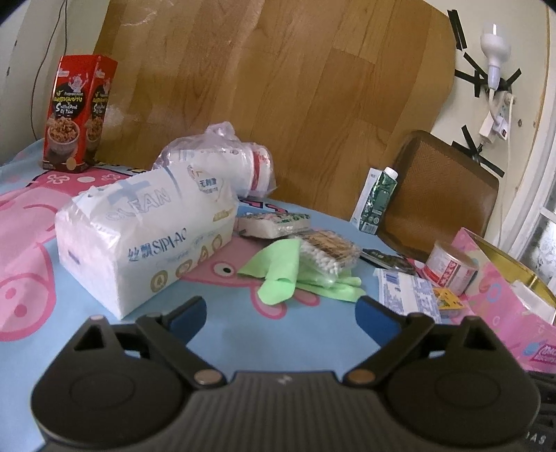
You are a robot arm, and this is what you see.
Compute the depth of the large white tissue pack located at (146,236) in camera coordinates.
roughly 0.136 m
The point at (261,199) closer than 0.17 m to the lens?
no
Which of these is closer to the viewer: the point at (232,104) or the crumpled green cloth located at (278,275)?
the crumpled green cloth located at (278,275)
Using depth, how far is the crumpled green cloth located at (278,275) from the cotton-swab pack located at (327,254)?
roughly 0.071 m
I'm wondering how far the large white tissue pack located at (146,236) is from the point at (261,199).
roughly 0.295 m
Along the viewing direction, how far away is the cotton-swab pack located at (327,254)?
roughly 0.252 m
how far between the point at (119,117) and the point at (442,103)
roughly 0.661 m
